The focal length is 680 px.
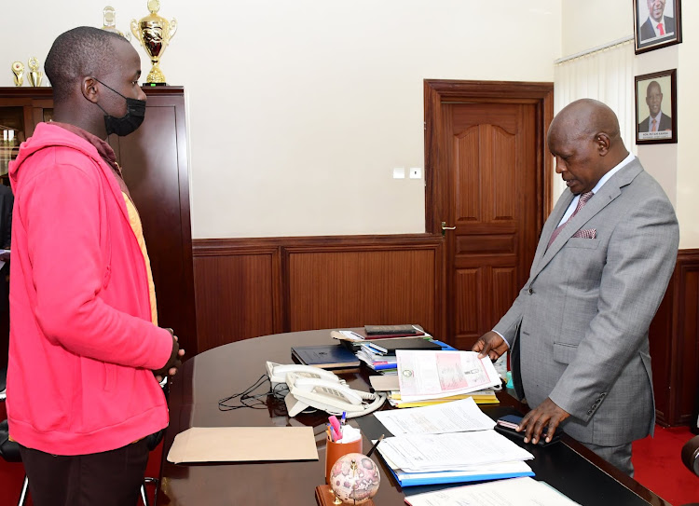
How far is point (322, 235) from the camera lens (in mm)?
5203

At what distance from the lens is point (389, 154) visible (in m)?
5.27

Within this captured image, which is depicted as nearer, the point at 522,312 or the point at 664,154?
the point at 522,312

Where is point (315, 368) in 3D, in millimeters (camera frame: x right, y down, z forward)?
(-101, 343, 2020)

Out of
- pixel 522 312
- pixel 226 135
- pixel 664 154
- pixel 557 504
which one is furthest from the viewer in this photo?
pixel 226 135

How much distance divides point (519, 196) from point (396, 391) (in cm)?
407

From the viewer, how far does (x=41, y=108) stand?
420 cm

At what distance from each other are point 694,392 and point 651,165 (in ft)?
4.39

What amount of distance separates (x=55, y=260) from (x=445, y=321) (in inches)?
178

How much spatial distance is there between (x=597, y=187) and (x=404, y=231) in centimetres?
346

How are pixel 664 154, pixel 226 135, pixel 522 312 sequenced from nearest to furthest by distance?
pixel 522 312, pixel 664 154, pixel 226 135

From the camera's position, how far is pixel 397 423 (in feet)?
5.49

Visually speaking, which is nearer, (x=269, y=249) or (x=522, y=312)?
(x=522, y=312)

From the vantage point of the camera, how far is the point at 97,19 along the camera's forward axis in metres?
4.74

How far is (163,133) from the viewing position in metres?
4.16

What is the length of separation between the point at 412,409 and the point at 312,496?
522 millimetres

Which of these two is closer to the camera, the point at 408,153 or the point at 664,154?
the point at 664,154

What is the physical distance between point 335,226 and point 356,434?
391cm

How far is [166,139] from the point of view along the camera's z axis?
13.7 ft

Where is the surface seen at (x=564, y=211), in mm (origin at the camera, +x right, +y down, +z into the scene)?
(665, -130, 2104)

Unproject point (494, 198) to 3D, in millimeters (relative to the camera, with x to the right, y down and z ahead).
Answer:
(1204, -457, 5645)

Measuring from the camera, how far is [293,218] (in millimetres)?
5137

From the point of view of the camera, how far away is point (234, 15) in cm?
494
